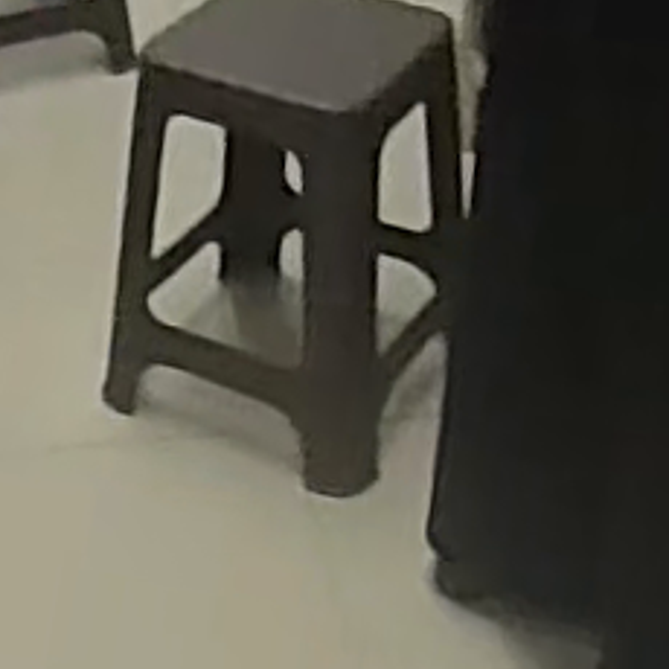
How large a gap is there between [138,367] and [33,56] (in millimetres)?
883

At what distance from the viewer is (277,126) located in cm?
170.6

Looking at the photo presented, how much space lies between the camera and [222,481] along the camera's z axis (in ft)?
6.118

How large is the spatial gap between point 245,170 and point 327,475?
0.432 meters

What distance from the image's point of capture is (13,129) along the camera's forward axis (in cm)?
265.9

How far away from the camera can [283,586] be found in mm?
1758

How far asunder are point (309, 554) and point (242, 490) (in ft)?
0.397

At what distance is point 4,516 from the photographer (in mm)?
1777

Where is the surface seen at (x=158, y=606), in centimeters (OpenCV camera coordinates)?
(-18.7, 28.6, 173.9)

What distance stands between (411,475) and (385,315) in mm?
182

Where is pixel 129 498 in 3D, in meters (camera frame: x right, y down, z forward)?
(-0.231, 0.184, 1.838)

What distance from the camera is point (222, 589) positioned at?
176.1 cm

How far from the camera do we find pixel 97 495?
1.829 metres

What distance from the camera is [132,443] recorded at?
189.0 centimetres

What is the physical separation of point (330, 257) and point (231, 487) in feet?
1.011

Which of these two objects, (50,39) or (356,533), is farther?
(50,39)

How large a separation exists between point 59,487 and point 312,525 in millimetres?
286

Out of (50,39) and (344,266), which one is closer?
(344,266)

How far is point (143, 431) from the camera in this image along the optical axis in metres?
1.909

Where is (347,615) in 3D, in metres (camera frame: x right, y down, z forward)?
(0.012, 0.288, 1.718)
